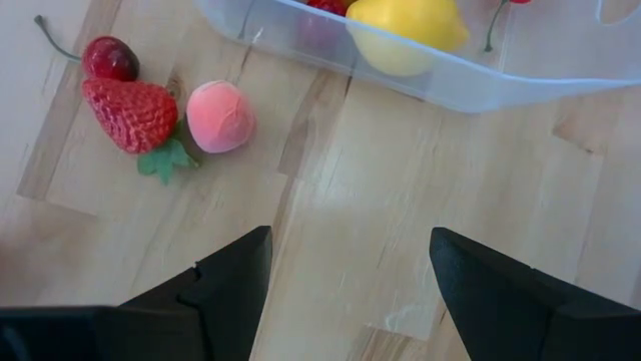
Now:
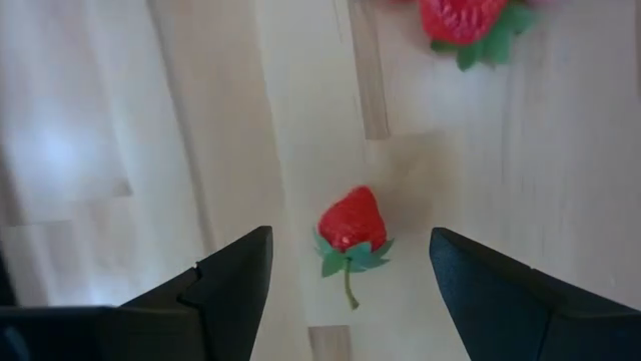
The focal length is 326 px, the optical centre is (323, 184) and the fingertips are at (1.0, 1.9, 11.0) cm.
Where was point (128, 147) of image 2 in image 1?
out of view
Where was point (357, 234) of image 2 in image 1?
out of view
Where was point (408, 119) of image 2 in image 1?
[69, 195]
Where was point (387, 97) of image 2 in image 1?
[59, 164]
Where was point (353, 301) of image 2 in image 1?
out of view
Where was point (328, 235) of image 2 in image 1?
out of view
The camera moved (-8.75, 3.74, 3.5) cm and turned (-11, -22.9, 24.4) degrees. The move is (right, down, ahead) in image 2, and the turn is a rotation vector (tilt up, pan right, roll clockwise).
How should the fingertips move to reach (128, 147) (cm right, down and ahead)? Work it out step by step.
Match in image 1: out of view, so can't triangulate
Estimated depth ~ 17.9 cm
Right of the camera = (x - centre x) * depth / focal length = (128 - 323) * 17.9 / 326 = -10.7 cm
Down from the camera = (y - centre y) * depth / focal length = (147 - 184) * 17.9 / 326 = -2.0 cm
From the fingertips = (right, down, depth) - fingertips = (-10.7, -2.0, 17.9) - (1.0, 1.9, 11.0) = (-11.7, -3.9, 6.9) cm
Between the fingers? no
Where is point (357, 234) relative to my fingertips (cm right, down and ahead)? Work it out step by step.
Match in image 1: out of view, so can't triangulate
Estimated depth ~ 15.3 cm
Right of the camera = (x - centre x) * depth / focal length = (357 - 323) * 15.3 / 326 = 1.6 cm
Down from the camera = (y - centre y) * depth / focal length = (234 - 184) * 15.3 / 326 = 2.3 cm
From the fingertips = (right, down, depth) - fingertips = (1.6, 2.3, 15.3) - (1.0, 1.9, 11.0) = (0.6, 0.4, 4.3) cm
Between the fingers? no
